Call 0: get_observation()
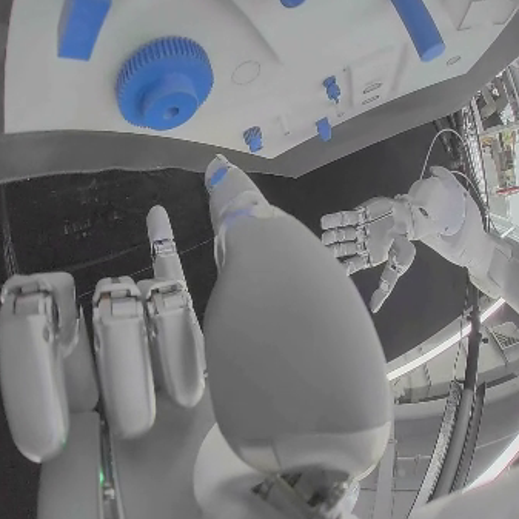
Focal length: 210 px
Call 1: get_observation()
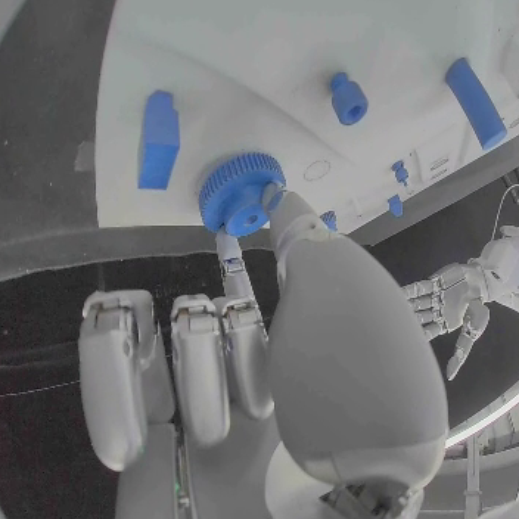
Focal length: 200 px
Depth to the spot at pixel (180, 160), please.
10.2 cm
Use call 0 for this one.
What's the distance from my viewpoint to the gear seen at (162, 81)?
8.6 cm
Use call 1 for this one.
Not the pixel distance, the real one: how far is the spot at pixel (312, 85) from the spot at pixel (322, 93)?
0.7 cm
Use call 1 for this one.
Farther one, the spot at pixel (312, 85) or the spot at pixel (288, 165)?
the spot at pixel (288, 165)
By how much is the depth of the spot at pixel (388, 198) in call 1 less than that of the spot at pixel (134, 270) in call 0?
32.9 cm
